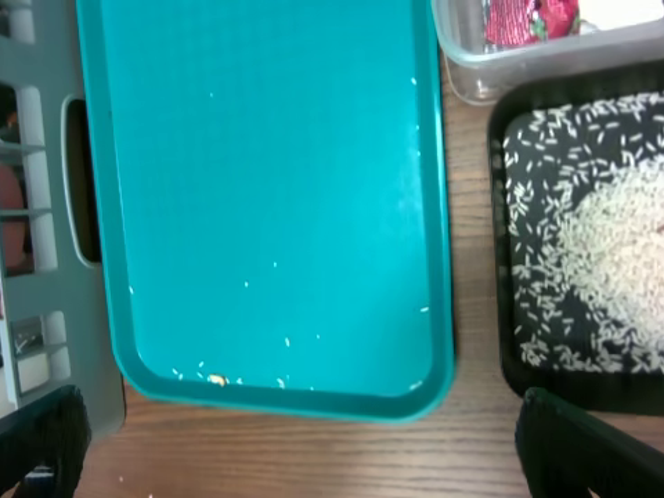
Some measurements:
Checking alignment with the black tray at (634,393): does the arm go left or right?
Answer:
Going by the photo, right.
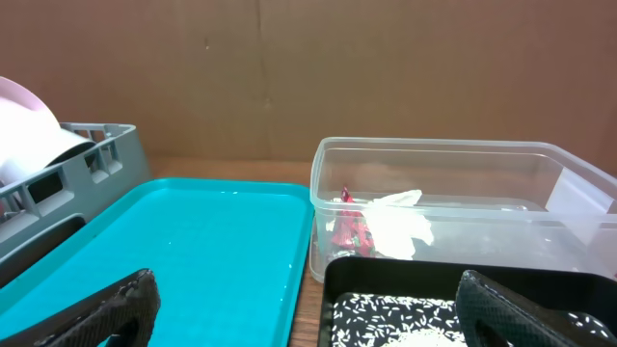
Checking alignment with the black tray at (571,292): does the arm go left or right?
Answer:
Going by the photo, right.
